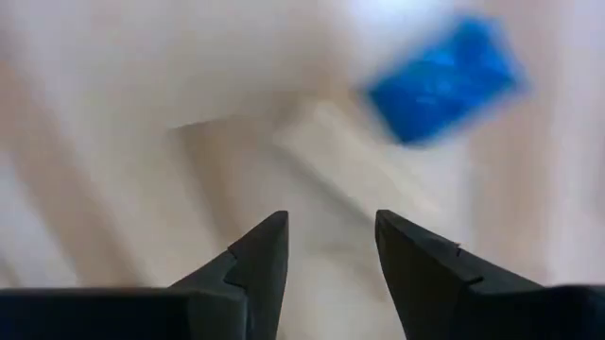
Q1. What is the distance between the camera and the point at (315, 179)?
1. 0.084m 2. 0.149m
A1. 2

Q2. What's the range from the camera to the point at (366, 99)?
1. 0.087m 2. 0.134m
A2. 2

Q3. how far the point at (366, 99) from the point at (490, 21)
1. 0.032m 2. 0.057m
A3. 2

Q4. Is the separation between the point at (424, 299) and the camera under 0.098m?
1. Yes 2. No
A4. 1

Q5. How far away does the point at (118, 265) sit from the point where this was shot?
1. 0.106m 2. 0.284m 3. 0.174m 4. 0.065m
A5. 3

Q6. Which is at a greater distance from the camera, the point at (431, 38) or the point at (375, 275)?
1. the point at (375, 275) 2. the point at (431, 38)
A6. 1

